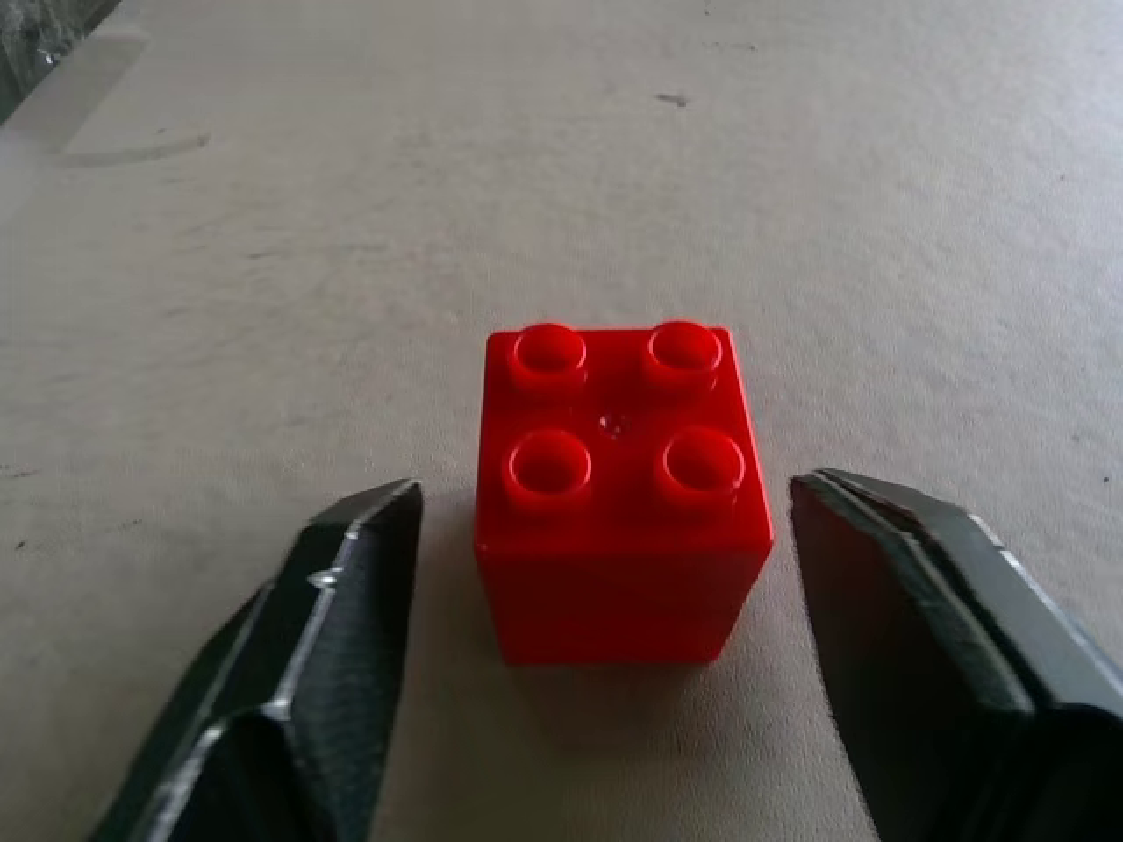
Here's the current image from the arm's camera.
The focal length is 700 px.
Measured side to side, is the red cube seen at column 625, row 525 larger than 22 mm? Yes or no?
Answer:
yes
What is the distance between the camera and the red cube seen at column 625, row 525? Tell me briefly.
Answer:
I'd estimate 80 mm.
